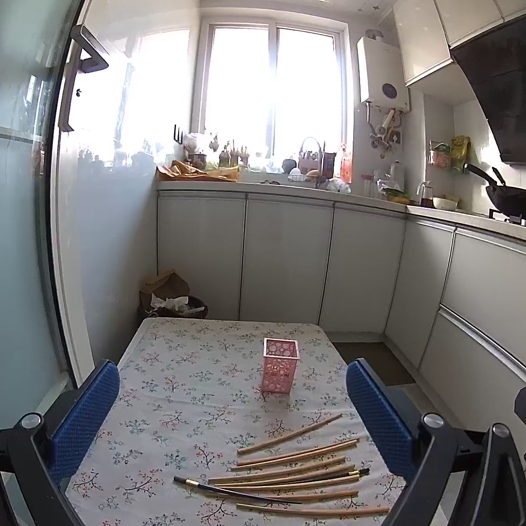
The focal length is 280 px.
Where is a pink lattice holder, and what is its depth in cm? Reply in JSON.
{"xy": [275, 377], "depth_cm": 58.1}
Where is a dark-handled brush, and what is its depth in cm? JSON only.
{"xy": [177, 480], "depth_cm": 35.2}
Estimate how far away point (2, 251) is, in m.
0.242
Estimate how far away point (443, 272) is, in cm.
89.4
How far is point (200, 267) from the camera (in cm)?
128.0
